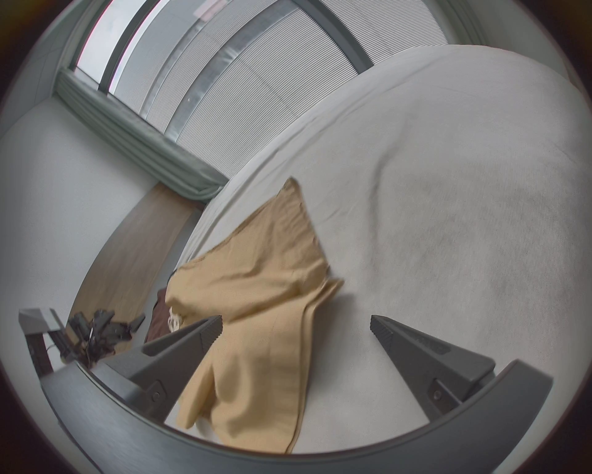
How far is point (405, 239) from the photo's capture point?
105mm

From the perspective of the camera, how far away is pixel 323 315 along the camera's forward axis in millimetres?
121

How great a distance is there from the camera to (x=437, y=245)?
3.37 inches

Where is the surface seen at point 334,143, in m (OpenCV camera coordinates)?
(0.074, -0.179, 0.275)

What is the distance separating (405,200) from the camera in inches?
4.69

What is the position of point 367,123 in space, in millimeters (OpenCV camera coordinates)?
(129, -206, 236)

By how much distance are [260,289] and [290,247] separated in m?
0.064

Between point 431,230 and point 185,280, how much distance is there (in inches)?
17.37

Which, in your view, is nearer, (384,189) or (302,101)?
(384,189)

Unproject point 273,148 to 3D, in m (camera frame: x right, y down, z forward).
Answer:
(-0.104, -0.416, 0.688)

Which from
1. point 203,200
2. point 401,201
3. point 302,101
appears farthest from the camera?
point 203,200

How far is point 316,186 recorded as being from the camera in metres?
0.230

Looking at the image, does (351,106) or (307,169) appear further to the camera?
(351,106)

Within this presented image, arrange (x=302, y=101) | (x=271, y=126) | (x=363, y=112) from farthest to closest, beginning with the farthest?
(x=271, y=126)
(x=302, y=101)
(x=363, y=112)

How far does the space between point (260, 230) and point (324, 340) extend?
7.97 inches

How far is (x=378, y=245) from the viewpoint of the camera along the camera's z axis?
0.119 metres

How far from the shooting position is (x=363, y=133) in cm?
22.5

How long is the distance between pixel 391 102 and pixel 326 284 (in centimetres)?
35.4

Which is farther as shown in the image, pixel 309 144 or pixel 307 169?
pixel 309 144

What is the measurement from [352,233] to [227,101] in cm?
125.0

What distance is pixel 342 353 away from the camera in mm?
95

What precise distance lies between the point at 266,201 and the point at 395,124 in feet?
0.873

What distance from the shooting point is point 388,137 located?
17.6 centimetres
